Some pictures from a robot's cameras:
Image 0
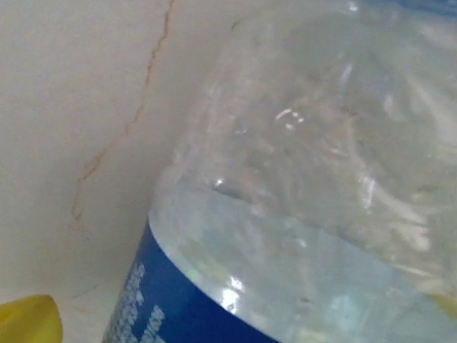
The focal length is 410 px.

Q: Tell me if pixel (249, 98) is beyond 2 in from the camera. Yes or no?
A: Yes
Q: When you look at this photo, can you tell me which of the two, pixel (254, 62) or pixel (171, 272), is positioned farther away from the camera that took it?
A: Pixel (254, 62)
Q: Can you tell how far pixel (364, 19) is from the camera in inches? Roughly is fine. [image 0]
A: 3 in
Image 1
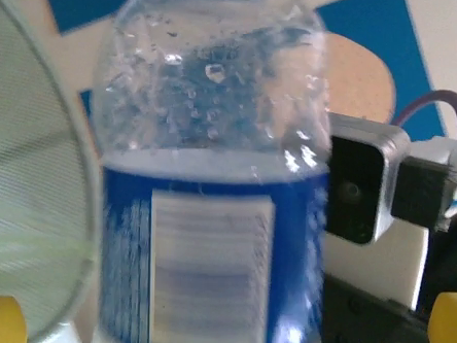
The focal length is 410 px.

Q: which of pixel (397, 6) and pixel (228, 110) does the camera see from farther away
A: Pixel (397, 6)
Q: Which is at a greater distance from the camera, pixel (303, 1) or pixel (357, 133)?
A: Pixel (303, 1)
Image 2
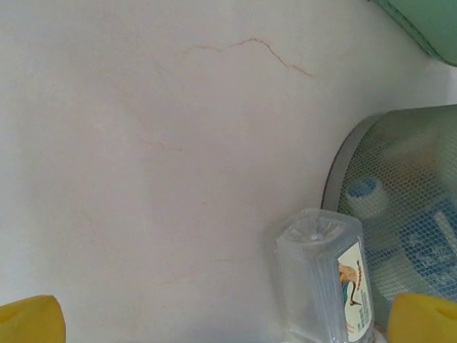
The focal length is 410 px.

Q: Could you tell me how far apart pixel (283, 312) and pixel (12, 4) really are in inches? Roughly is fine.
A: 11 in
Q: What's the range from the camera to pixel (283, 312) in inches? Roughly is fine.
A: 13 in
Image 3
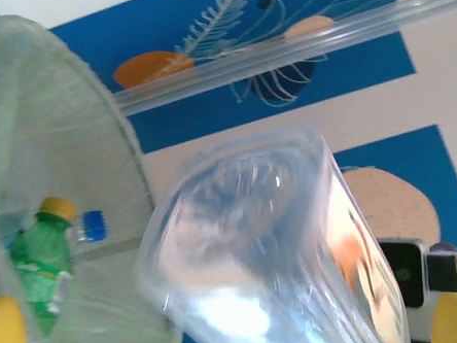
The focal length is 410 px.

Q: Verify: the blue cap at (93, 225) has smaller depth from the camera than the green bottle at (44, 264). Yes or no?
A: No
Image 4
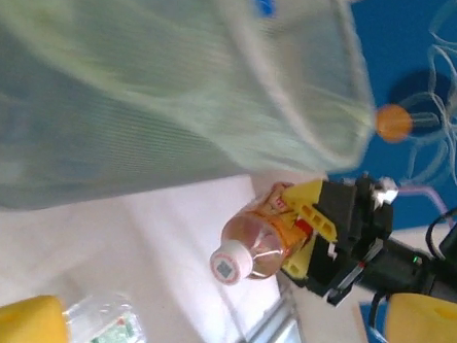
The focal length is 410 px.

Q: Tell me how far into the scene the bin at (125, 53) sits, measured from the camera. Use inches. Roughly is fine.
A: 6 in
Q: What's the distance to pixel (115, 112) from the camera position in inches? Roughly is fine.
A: 8 in
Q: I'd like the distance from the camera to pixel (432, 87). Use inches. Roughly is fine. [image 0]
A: 3 in
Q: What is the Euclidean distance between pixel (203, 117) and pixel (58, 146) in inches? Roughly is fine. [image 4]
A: 4 in
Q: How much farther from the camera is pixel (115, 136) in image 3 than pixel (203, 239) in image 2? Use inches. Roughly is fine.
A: 4 in
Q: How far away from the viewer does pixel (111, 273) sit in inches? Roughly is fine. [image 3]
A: 16 in
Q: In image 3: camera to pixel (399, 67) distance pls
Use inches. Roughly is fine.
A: 32 in
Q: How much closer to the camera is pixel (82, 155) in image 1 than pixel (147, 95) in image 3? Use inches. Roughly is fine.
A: 21 in
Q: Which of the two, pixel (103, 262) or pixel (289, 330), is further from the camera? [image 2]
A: Pixel (289, 330)
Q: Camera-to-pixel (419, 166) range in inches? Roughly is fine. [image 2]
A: 12 in
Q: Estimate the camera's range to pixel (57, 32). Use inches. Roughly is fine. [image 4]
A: 6 in
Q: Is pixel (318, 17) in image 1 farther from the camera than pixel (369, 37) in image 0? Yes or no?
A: Yes
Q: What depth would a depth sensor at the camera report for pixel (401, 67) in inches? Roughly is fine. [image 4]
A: 27 in
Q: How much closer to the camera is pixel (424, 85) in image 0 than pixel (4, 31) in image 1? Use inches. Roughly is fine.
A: 9 in
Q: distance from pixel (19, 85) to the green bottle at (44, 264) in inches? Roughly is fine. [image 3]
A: 7 in
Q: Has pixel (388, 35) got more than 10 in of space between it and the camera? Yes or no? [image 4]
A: Yes
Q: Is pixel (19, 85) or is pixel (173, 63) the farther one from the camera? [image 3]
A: Pixel (173, 63)
